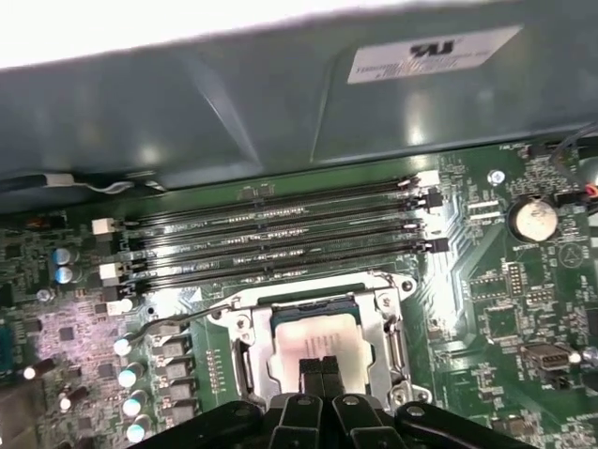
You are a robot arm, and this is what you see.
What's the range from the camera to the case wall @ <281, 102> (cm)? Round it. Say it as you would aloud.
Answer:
Nine centimetres.
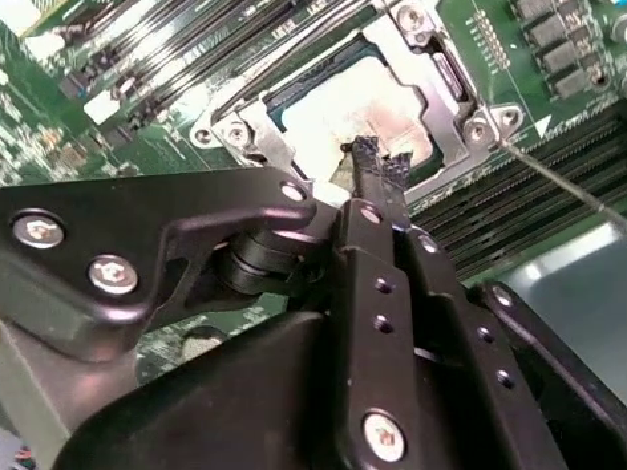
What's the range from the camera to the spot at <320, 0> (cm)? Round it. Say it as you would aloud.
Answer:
Sixteen centimetres.
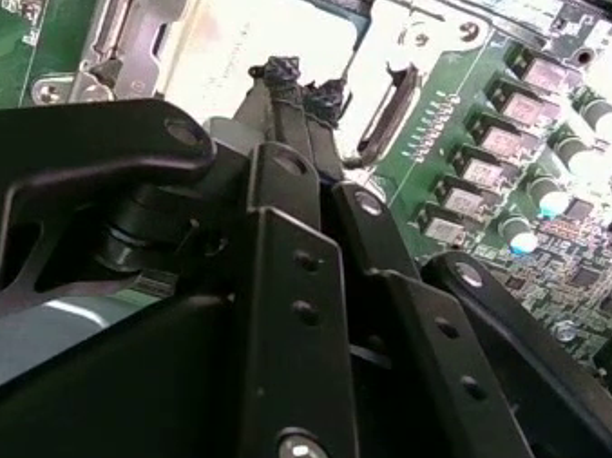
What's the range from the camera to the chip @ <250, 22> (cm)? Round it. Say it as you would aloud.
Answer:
Seventeen centimetres.
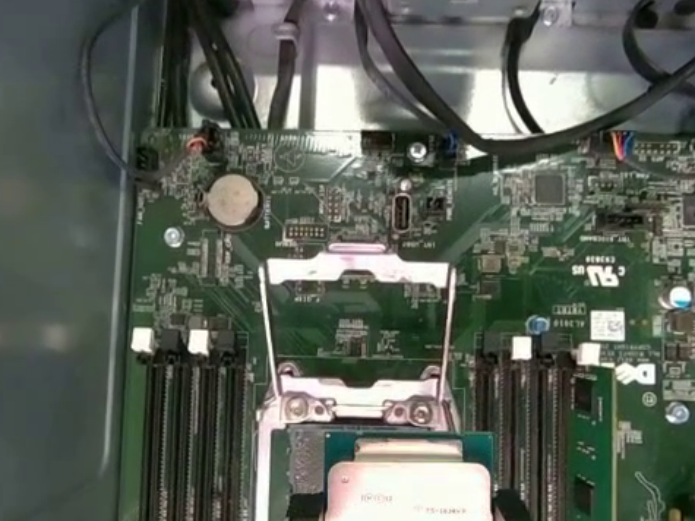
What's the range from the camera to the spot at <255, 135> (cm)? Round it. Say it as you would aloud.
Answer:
Twenty-three centimetres.
